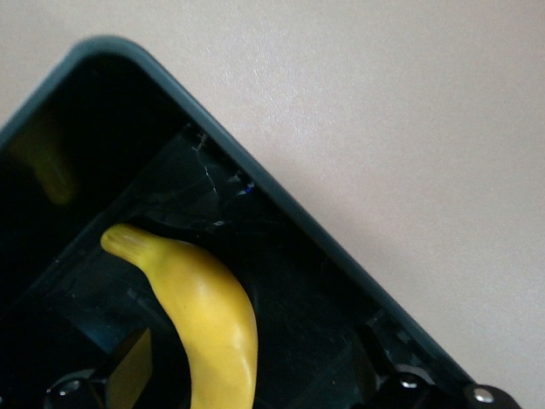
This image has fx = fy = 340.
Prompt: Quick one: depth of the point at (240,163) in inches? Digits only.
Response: 4.8

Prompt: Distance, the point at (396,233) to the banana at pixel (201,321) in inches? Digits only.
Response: 4.7

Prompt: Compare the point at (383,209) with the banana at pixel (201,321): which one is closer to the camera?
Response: banana at pixel (201,321)

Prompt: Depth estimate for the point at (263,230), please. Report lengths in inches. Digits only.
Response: 7.6

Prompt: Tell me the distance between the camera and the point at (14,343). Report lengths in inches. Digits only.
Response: 7.9

